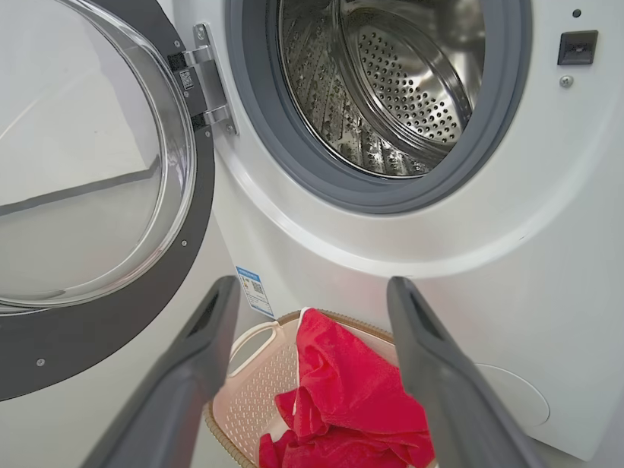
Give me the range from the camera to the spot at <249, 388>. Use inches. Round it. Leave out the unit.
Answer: 21
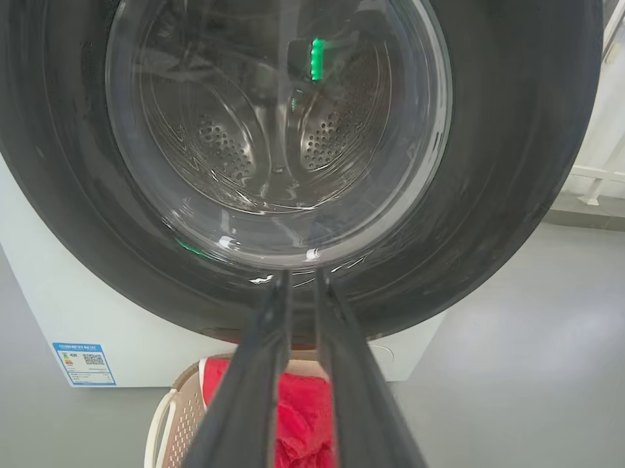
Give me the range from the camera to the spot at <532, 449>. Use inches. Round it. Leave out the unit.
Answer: 23
